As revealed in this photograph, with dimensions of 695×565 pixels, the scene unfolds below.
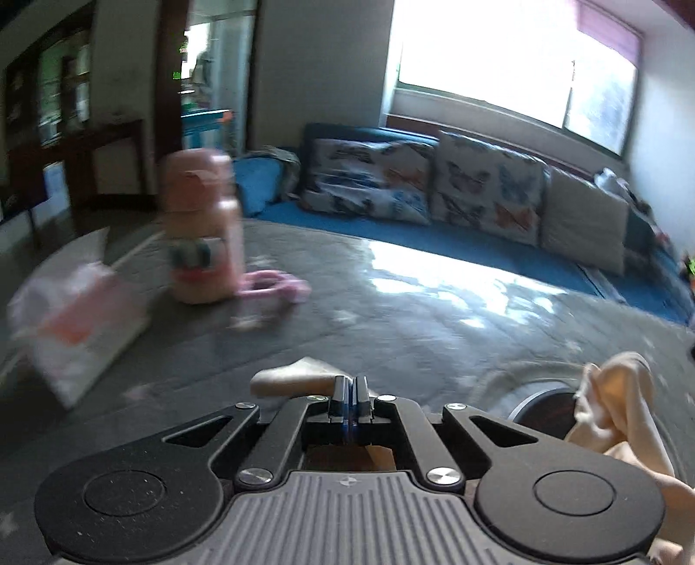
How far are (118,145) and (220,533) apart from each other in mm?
2755

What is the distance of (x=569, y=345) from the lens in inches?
13.02

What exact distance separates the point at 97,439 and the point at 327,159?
1590 millimetres

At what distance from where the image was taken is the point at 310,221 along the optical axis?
1307 millimetres

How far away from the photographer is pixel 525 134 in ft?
6.229

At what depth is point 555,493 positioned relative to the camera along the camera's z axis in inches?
1.86

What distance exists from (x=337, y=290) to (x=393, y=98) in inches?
86.51

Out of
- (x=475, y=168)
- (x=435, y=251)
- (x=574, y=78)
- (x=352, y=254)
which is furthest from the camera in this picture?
(x=574, y=78)

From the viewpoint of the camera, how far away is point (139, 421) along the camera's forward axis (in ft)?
0.649

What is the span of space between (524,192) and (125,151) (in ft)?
8.808

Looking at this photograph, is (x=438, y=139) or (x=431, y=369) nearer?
(x=431, y=369)

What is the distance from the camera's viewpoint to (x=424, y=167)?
149.7cm

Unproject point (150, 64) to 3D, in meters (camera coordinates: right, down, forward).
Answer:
(-1.400, -1.689, 1.447)

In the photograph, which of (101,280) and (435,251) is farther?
(435,251)

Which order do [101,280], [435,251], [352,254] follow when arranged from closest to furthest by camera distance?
[101,280] < [352,254] < [435,251]

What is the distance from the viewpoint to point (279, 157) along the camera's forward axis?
1.403 m

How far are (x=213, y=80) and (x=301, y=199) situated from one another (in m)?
2.934

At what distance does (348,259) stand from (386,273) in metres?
0.055

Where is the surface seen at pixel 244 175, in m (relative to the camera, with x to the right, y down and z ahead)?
(-0.426, -0.521, 1.176)

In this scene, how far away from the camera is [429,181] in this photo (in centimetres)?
152.6

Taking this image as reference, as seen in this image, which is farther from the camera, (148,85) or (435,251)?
(148,85)

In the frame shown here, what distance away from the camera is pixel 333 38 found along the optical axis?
4.374 ft

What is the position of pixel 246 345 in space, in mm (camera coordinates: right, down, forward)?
(-94, 37, 280)
